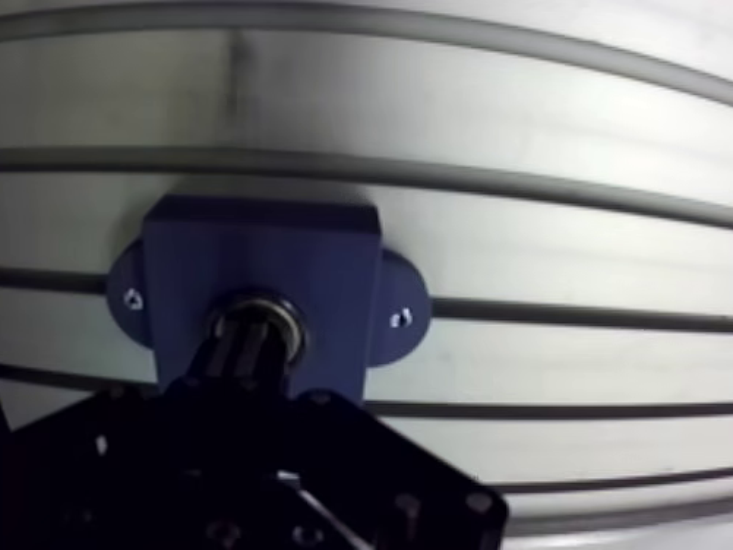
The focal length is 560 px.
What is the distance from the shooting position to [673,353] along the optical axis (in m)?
0.225

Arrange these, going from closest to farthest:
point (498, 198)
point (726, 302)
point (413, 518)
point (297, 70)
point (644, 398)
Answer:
1. point (413, 518)
2. point (297, 70)
3. point (498, 198)
4. point (726, 302)
5. point (644, 398)

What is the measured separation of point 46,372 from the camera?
0.741 ft

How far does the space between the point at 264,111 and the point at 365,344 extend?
0.274 feet

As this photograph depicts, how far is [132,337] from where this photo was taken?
199 mm

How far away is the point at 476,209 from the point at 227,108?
91mm

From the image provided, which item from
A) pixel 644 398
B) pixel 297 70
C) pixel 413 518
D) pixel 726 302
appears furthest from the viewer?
pixel 644 398

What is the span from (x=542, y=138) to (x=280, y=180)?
3.57 inches

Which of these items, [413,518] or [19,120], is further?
[19,120]

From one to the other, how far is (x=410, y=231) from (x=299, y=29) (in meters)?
0.079

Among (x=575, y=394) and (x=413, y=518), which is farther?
(x=575, y=394)

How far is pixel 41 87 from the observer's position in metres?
0.165

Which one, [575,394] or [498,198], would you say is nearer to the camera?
[498,198]

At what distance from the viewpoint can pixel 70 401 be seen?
0.742ft

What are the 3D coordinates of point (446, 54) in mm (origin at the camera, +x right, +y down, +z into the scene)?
(26, -70, 169)

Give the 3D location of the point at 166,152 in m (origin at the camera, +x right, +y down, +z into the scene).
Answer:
(-0.070, -0.043, 0.185)

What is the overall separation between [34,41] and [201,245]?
97 millimetres

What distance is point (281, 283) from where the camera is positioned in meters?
0.176

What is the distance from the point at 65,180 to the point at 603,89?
194 millimetres

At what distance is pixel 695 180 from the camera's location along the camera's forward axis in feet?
0.619

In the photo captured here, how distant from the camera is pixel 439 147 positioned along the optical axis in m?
0.182

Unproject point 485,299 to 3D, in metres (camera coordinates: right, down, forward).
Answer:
(0.045, 0.009, 0.208)

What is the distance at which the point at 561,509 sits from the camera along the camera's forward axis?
268mm
